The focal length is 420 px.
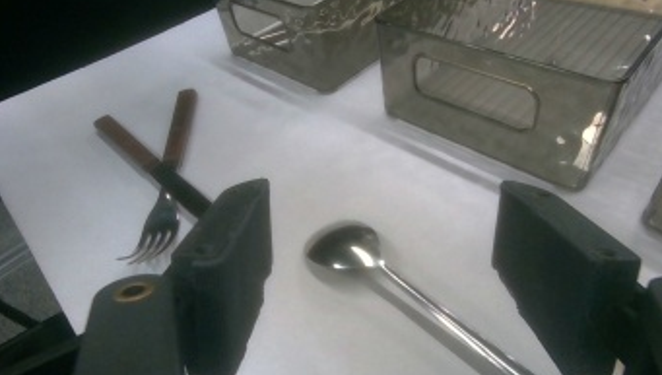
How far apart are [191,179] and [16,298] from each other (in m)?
1.102

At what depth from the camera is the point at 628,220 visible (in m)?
0.226

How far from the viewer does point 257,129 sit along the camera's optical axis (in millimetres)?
340

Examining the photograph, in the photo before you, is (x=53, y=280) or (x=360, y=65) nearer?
(x=53, y=280)

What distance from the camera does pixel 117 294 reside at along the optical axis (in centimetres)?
6.6

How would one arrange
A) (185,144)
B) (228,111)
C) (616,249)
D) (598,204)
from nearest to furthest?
(616,249) → (598,204) → (185,144) → (228,111)

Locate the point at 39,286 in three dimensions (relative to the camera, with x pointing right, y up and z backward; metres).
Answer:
(-0.755, -0.257, -1.119)

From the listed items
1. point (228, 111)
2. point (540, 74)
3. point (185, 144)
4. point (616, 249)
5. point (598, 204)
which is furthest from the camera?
point (228, 111)

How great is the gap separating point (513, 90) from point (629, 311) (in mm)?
185

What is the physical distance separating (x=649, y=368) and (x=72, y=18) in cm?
120.3

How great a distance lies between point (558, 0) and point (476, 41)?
11.7 cm

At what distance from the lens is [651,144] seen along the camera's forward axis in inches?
10.31

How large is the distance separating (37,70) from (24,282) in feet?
1.808

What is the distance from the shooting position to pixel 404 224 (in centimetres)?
24.8

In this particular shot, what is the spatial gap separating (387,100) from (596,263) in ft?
0.849

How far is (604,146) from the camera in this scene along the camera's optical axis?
231 mm

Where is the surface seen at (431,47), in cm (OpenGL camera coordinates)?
(6.1, 8.5, -25.2)

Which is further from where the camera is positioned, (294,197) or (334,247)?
(294,197)

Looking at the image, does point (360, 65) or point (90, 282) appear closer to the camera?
point (90, 282)

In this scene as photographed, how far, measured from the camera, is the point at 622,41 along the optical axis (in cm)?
34.7

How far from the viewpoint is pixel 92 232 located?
285 mm

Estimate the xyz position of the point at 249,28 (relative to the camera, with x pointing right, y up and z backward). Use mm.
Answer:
(-74, 145, -384)

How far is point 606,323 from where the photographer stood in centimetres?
7.0
